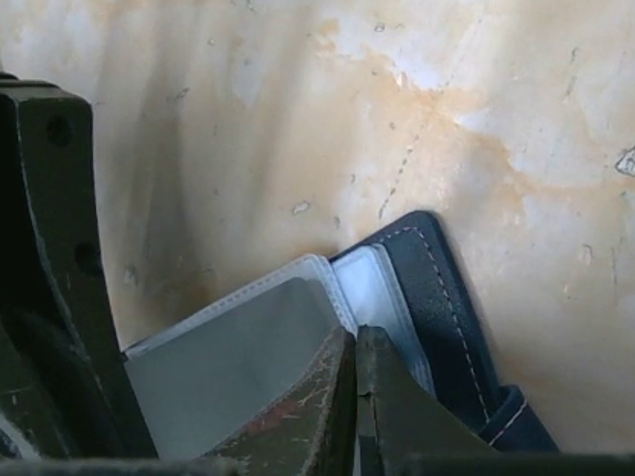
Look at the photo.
How far off is pixel column 554, row 51 from whoever took this picture?
Around 12.3 centimeters

Can you see whether pixel column 412, row 45 or pixel column 361, row 359 is farther from the camera?
Pixel column 412, row 45

How much further away from here is pixel column 22, row 57 than pixel column 307, row 279?
Around 11.7 centimeters

How far away does pixel column 92, row 383 sit from the point where this was shot?
Around 15.9 centimeters

